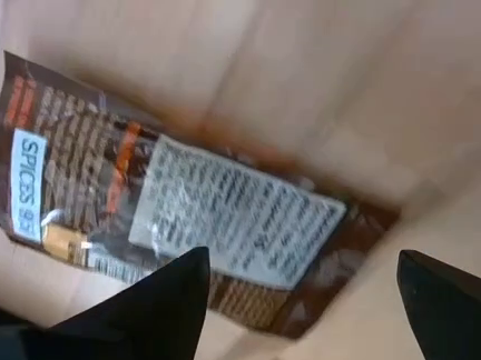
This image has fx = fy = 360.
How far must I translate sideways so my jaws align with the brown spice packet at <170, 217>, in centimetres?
4.4 centimetres left
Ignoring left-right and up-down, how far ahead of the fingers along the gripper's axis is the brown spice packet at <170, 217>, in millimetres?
approximately 27 millimetres
